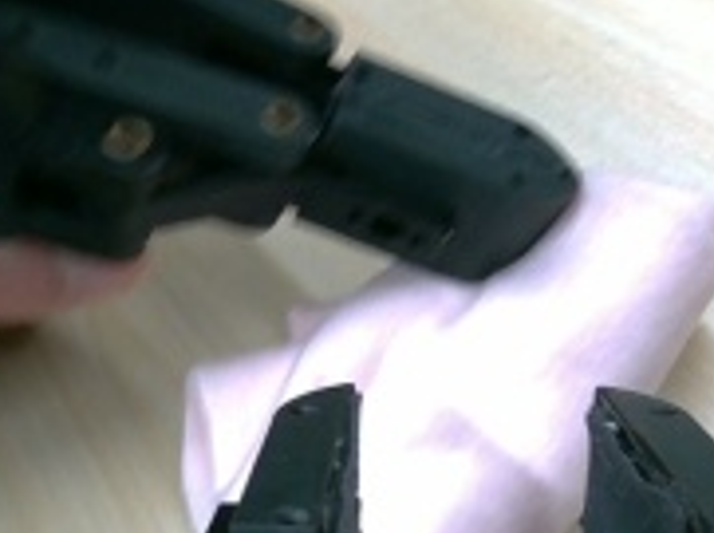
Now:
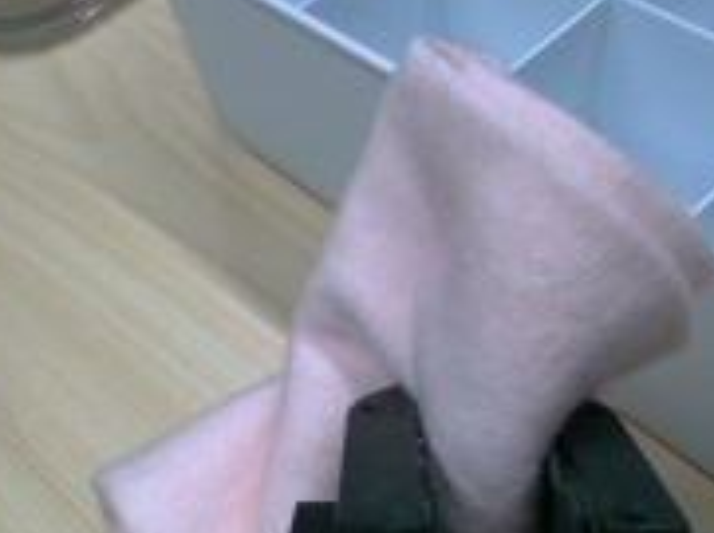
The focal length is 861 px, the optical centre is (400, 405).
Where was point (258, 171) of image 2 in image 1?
out of view
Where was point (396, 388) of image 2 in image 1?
moved
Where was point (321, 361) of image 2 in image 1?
moved
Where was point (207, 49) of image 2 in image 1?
out of view
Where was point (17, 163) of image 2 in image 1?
out of view
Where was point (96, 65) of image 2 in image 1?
out of view
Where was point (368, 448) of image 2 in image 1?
on the gripper
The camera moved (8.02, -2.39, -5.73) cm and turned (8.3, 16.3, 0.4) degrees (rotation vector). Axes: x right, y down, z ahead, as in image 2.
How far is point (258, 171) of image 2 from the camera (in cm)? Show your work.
Same point in image 1: out of view, so can't triangulate
Estimated depth ≈ 28.1 cm
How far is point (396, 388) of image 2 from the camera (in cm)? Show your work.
Same point in image 1: it moved, so can't triangulate
Estimated depth ≈ 9.6 cm
